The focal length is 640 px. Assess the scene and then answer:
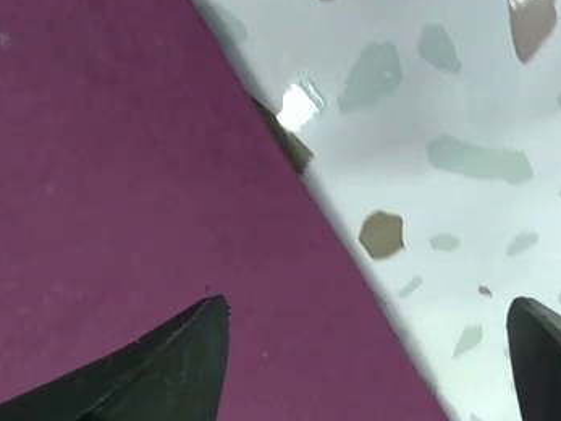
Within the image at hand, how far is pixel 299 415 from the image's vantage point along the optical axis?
0.839 feet

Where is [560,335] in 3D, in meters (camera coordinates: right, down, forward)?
(0.050, 0.023, 0.108)

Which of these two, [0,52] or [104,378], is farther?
[0,52]

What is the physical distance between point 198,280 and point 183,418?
0.329ft

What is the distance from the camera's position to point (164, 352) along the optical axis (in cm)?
10.9

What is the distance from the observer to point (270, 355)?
234mm

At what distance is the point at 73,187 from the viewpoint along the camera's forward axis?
0.644ft

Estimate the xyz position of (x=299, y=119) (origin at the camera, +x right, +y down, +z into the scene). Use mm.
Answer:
(6, -25, 176)

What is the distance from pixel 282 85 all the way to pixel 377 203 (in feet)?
0.151

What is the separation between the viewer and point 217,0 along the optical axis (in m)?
0.159

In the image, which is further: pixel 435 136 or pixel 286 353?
pixel 286 353

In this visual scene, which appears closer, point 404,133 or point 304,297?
point 404,133

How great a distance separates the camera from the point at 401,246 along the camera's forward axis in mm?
199

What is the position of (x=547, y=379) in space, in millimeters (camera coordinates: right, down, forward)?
(49, 31, 110)

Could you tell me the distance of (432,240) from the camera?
19.5cm

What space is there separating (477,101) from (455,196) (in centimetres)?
3.2

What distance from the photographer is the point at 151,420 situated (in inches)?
3.94

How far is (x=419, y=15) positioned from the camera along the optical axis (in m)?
0.154

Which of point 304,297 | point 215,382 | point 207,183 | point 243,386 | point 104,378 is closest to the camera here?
point 104,378

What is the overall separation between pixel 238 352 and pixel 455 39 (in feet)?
0.446

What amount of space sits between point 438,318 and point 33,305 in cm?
13.9

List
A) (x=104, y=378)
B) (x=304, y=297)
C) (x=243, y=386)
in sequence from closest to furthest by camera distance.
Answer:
(x=104, y=378), (x=304, y=297), (x=243, y=386)

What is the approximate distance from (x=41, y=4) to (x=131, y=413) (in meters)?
0.112
